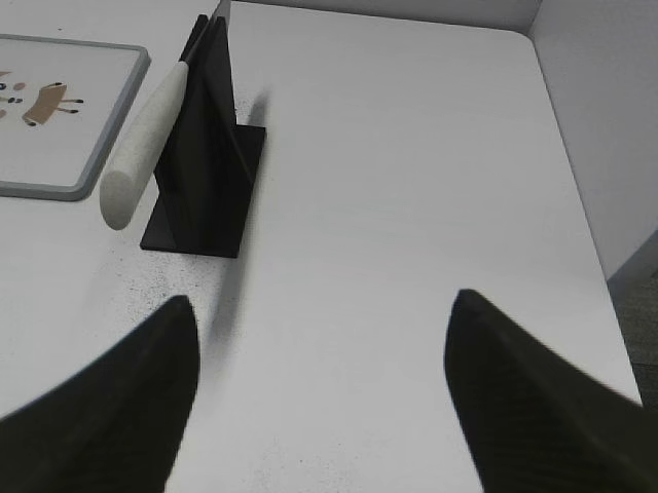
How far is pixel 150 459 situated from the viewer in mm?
90

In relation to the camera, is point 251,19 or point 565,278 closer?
point 565,278

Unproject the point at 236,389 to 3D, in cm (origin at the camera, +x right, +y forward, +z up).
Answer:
(-6.4, 34.4, -11.0)

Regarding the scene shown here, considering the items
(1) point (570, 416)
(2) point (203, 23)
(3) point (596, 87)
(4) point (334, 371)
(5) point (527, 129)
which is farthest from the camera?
(5) point (527, 129)

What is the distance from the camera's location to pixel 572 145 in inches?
19.82

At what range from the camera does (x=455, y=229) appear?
1.449 feet

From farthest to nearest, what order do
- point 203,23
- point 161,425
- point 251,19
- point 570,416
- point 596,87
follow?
1. point 251,19
2. point 596,87
3. point 203,23
4. point 161,425
5. point 570,416

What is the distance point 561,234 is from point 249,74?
359mm

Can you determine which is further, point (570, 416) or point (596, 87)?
point (596, 87)

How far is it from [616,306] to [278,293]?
0.279 meters

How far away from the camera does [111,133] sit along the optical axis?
0.481 meters

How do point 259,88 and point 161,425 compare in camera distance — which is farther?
point 259,88

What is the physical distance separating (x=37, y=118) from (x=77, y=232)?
0.485 ft

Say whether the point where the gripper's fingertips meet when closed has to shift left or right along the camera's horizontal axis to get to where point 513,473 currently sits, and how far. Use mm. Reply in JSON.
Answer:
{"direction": "right", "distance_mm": 32}

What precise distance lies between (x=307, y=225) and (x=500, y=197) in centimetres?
18.1

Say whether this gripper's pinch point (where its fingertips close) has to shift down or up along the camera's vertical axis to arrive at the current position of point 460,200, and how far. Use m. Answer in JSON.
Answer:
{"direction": "up", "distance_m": 0.050}

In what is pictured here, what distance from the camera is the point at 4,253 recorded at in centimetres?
39.8

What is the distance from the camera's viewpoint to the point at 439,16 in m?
0.649

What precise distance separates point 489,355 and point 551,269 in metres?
0.362

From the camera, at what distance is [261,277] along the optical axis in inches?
15.72

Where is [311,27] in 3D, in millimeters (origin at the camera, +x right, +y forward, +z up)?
(-25, 621, 246)

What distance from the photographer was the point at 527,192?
0.474m

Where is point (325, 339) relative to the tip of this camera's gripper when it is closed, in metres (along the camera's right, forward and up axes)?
(-0.003, 0.249, -0.057)

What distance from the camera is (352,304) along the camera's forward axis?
1.279 ft

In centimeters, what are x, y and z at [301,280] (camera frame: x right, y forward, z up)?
(-2.3, 40.0, -4.2)

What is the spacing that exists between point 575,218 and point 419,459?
26.3 cm

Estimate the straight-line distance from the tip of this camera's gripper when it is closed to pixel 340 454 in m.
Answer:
0.235
